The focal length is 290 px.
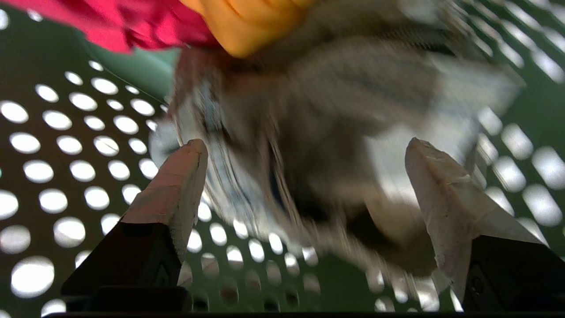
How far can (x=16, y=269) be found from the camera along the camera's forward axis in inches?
6.59

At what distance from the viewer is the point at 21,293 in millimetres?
161

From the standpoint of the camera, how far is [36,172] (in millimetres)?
207

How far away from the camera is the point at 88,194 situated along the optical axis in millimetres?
220

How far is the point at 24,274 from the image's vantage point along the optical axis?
0.168 m

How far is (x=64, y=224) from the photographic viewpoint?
196mm

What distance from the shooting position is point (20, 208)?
0.189 m

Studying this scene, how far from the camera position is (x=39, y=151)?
207 mm

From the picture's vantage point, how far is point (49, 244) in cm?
18.3
